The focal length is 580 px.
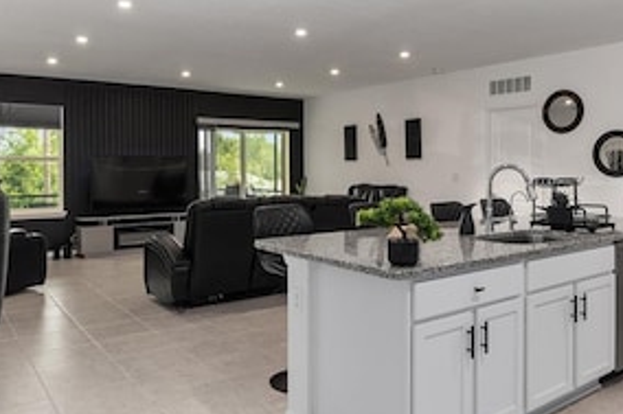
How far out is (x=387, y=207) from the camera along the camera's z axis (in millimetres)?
2495

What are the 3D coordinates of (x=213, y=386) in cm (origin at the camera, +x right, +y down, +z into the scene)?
(-56, 103, 346)

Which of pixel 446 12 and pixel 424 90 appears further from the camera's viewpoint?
pixel 424 90

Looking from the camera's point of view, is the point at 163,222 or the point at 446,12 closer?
the point at 446,12

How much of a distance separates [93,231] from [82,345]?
15.1 ft

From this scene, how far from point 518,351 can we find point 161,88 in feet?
25.9

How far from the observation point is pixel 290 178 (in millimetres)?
10808

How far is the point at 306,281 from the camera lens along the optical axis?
2.77 metres

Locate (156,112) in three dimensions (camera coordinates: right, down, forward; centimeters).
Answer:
(-248, -155, 933)

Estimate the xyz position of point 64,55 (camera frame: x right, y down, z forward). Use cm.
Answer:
(-291, -182, 685)

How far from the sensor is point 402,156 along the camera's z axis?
8.70 m

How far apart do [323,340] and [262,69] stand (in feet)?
18.1

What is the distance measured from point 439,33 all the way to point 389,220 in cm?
364

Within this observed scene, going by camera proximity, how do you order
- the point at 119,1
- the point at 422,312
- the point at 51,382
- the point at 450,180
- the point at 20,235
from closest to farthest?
the point at 422,312
the point at 51,382
the point at 119,1
the point at 20,235
the point at 450,180

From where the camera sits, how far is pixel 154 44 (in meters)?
6.15

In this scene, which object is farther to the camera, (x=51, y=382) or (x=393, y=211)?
(x=51, y=382)

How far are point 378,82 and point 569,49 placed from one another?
319 centimetres

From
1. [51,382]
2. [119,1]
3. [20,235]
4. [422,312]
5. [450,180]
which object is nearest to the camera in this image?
[422,312]

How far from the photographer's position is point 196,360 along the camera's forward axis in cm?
391

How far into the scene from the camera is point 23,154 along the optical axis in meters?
8.44

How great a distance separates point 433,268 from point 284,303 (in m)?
3.24

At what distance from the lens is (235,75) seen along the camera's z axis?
8151 mm

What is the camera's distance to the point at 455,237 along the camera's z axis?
10.3ft
